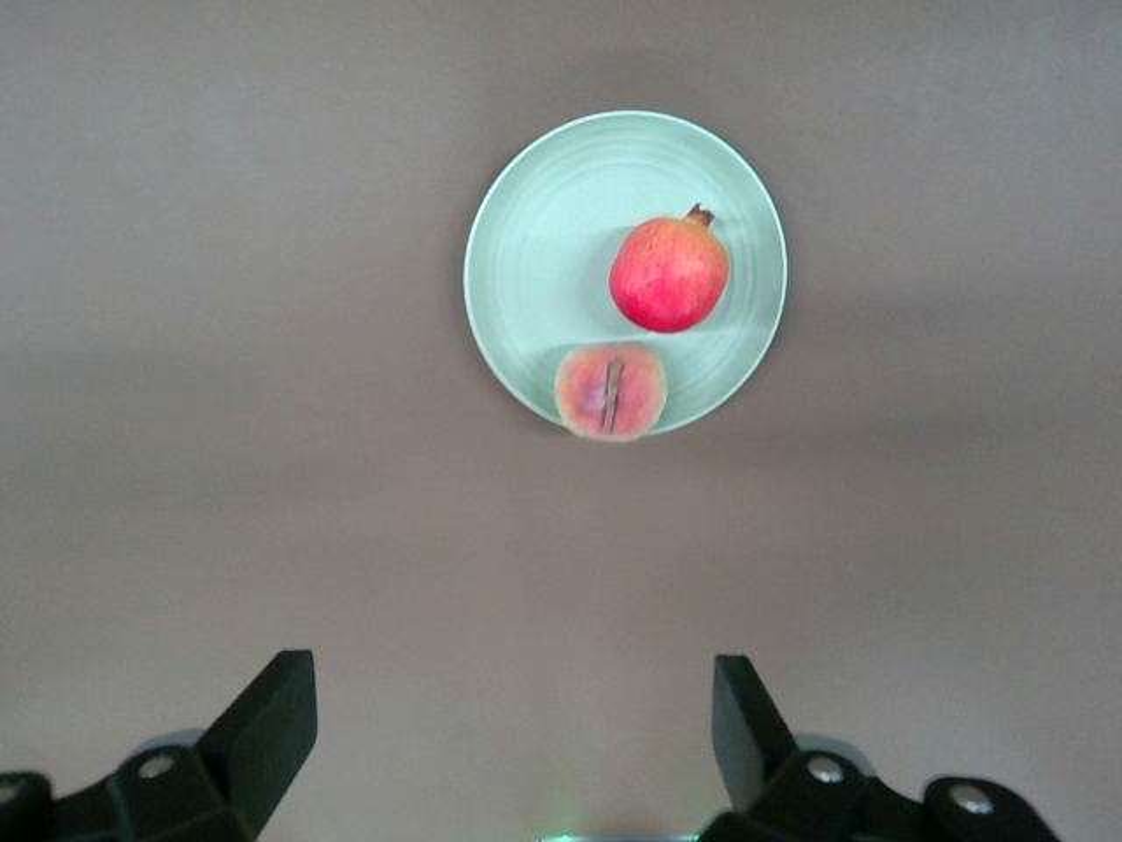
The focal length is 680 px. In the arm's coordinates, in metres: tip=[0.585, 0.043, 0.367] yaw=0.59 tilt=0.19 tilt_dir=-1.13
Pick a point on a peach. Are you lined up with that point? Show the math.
Peach: at (609, 386)
Spot straight below the gripper: (557, 374)
Offset right in the image ≈ 0.034 m
Offset up in the image ≈ -0.003 m
Image right, in the arm's axes = (cos(yaw), sin(yaw)) = (cos(0.59), sin(0.59)) = (0.831, 0.556)
Image up, in the arm's axes = (-sin(yaw), cos(yaw)) = (-0.556, 0.831)
Move = offset right · image right + offset up · image up = 0.034 · (0.831, 0.556) + (-0.003) · (-0.556, 0.831) = (0.030, 0.016) m
Goal = tip + move = (0.585, 0.043) + (0.030, 0.016) = (0.615, 0.059) m
Length of the move = √(0.030² + 0.016²) = 0.034 m
Lined up (within 0.02 m)? 0.034 ≥ 0.02, so no
